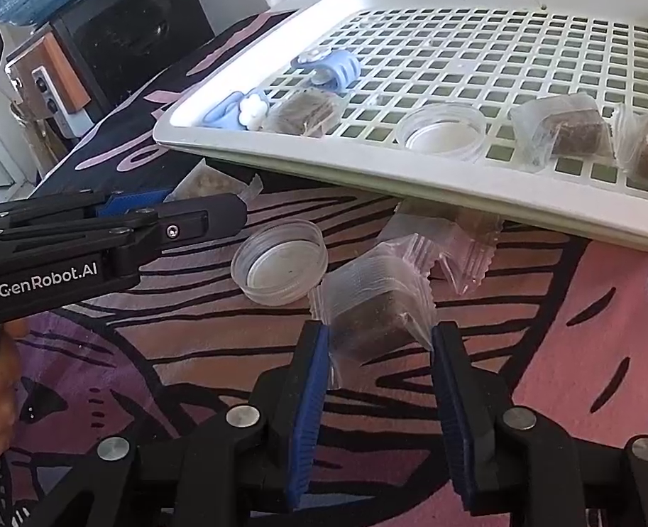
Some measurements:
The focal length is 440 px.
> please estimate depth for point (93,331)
19.8 cm
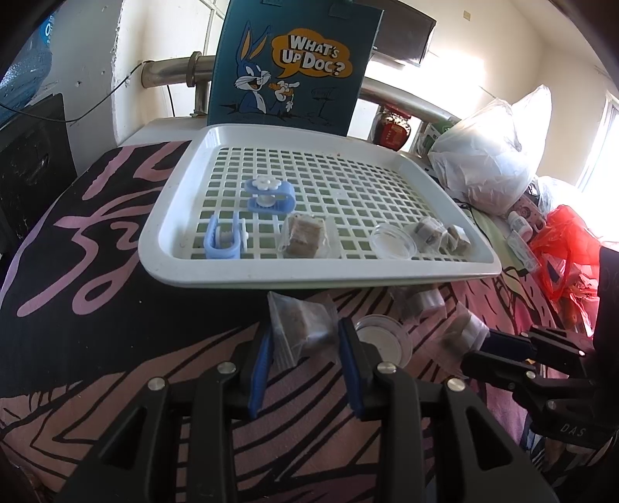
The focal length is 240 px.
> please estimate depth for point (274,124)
36.8 cm
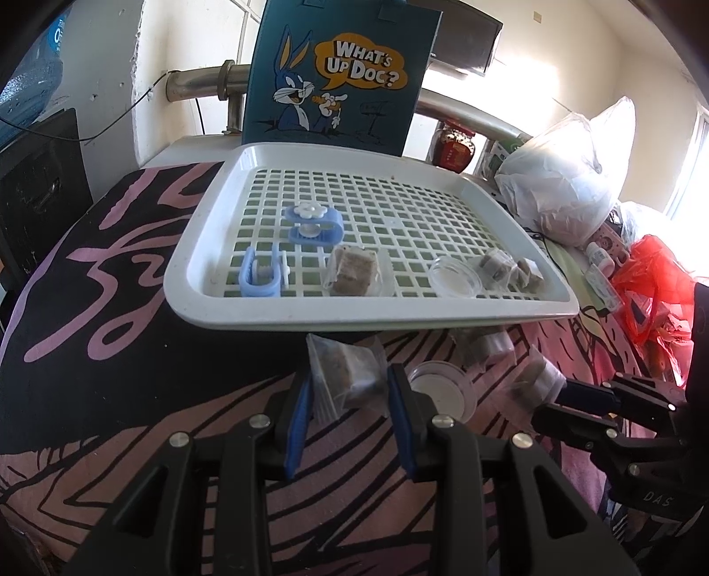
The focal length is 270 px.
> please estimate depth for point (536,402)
12.3 cm
